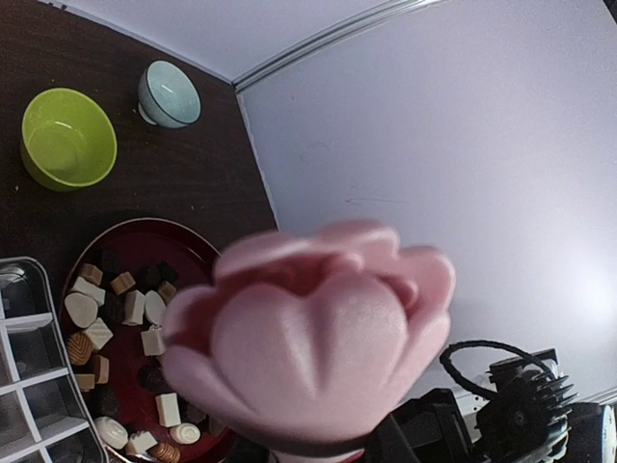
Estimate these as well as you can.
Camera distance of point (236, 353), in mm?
Roughly 68 millimeters from the viewpoint.

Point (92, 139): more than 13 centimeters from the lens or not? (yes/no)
yes

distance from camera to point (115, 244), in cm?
31.3 centimeters, roughly.

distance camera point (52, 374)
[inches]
Maybe 6.8 inches.

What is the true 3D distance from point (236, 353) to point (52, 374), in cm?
Looks like 21.9 centimeters.

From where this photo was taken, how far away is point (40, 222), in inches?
Looks like 9.4 inches.

